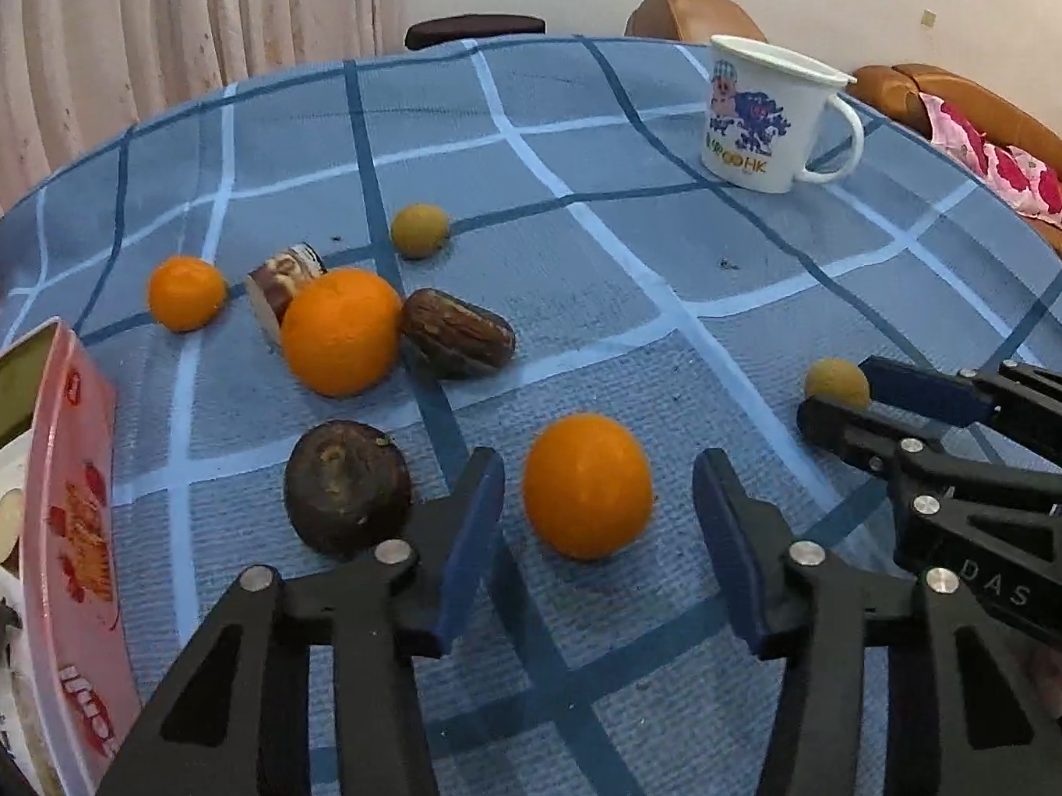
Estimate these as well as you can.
Input: Tell me the width of the orange at [587, 494] in the real world.
Output: Measured across, the orange at [587, 494] comes to 33mm.
Input: How far into the scene is the orange at [587, 494], counting from the camera?
Output: The camera is separated from the orange at [587, 494] by 111mm.
